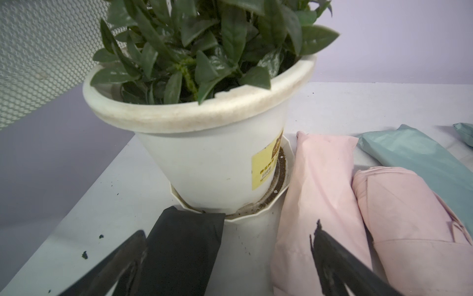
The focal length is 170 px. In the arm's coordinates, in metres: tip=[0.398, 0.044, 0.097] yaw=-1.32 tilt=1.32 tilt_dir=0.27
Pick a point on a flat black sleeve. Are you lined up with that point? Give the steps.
Flat black sleeve: at (183, 251)
Spot straight below the gripper: (240, 277)
Gap right in the picture ≈ -0.044 m
Gap up in the picture ≈ 0.010 m
Picture right, in the arm's axes = (cos(yaw), sin(yaw)) = (cos(-1.32), sin(-1.32)) = (0.248, -0.969)
Picture up, in the arm's axes = (-sin(yaw), cos(yaw)) = (0.969, 0.248)
Move = gap right × picture right + gap up × picture up = -0.044 × (0.248, -0.969) + 0.010 × (0.969, 0.248) = (-0.001, 0.045) m
New position = tip + move = (0.398, 0.044) + (-0.001, 0.045) = (0.397, 0.089) m
Distance to move = √((-0.001)² + 0.045²) = 0.045 m
Lined up (within 0.02 m)? 0.045 ≥ 0.02, so no
